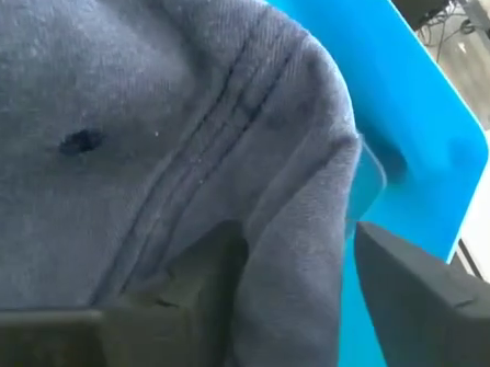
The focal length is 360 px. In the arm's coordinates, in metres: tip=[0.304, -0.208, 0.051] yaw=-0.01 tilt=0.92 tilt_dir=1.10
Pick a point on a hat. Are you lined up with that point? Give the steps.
Hat: pixel (296, 196)
Spot straight below the gripper: (300, 235)
Offset right in the image ≈ -0.011 m
Offset up in the image ≈ 0.006 m
Image right, in the arm's axes = (cos(yaw), sin(yaw)) = (cos(-0.01), sin(-0.01)) = (1.000, -0.010)
Image up, in the arm's axes = (-sin(yaw), cos(yaw)) = (0.010, 1.000)
Move = offset right * image right + offset up * image up = -0.011 * (1.000, -0.010) + 0.006 * (0.010, 1.000) = (-0.011, 0.006) m
New position = tip + move = (0.304, -0.208) + (-0.011, 0.006) = (0.293, -0.202) m
Distance to move = sqrt((-0.011)^2 + 0.006^2) = 0.013 m
Lined up (within 0.02 m)? 0.013 < 0.02, so yes
